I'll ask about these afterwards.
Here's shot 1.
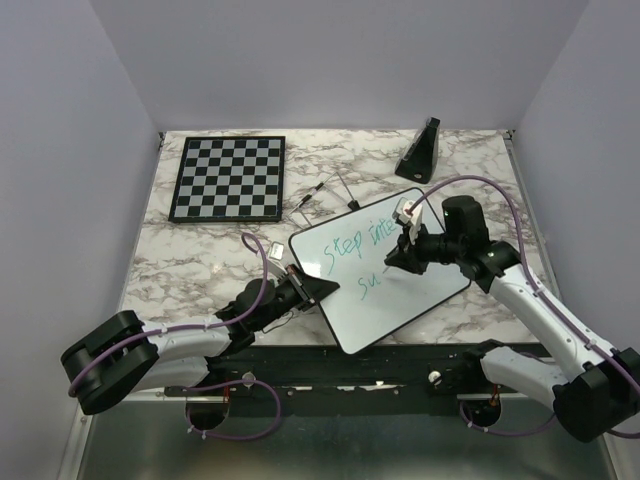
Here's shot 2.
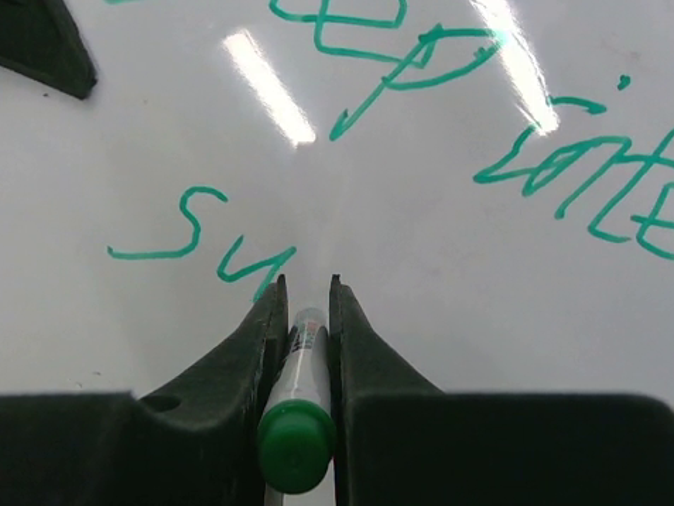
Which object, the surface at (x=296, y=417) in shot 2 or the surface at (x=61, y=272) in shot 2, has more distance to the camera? surface at (x=61, y=272) in shot 2
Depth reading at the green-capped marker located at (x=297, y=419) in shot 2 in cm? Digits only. 7.9
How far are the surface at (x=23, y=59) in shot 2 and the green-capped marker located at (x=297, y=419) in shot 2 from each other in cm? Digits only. 17.8
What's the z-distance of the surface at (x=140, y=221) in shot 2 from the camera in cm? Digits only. 21.5
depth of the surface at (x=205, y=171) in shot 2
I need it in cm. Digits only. 21.1
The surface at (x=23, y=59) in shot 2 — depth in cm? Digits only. 19.0
